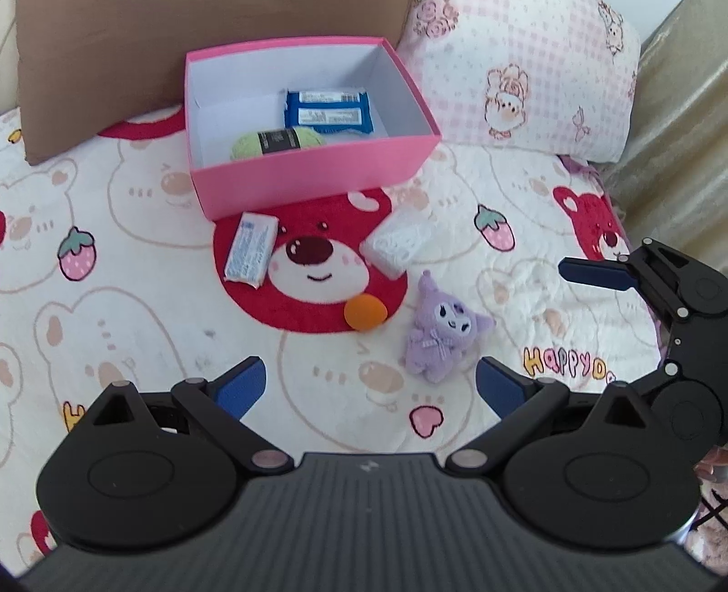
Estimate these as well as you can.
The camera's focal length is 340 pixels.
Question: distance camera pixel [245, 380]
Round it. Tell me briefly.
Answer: Depth: 12 centimeters.

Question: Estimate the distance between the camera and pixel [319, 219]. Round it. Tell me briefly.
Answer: Close to 41 centimeters.

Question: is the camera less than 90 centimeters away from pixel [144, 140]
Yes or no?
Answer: Yes.

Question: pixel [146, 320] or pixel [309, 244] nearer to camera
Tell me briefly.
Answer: Pixel [146, 320], by the look of it.

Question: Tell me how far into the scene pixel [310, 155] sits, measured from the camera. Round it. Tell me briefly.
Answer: Roughly 32 centimeters from the viewpoint.

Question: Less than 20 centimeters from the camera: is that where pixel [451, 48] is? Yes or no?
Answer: No.

